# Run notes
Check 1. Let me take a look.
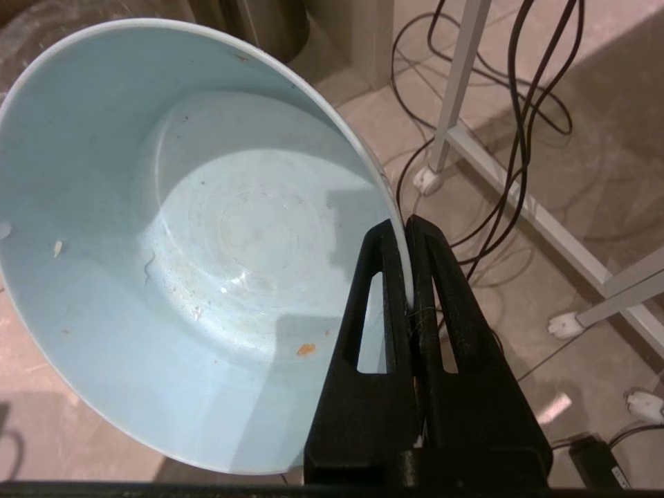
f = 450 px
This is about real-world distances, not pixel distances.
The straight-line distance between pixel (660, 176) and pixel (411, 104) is 49.0 centimeters.
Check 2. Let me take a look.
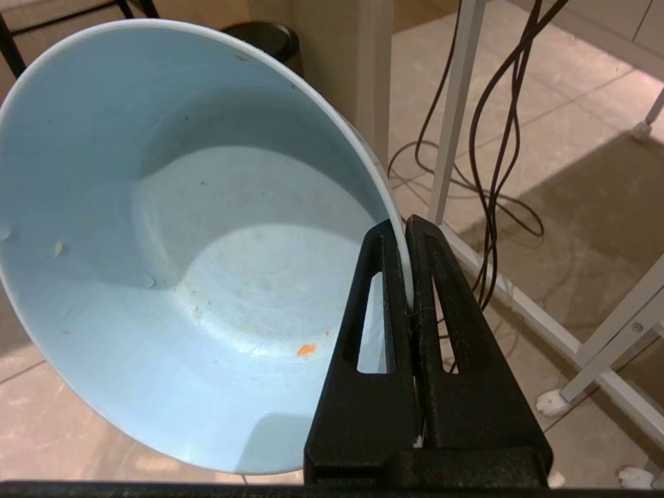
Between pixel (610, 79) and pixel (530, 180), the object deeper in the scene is pixel (610, 79).
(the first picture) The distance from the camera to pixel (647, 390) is 65.9 centimeters.
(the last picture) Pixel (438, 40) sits 152.1 centimeters from the camera.
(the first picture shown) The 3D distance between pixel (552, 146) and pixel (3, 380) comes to 103.7 centimeters.
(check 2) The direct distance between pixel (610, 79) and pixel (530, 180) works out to 56.6 centimeters.
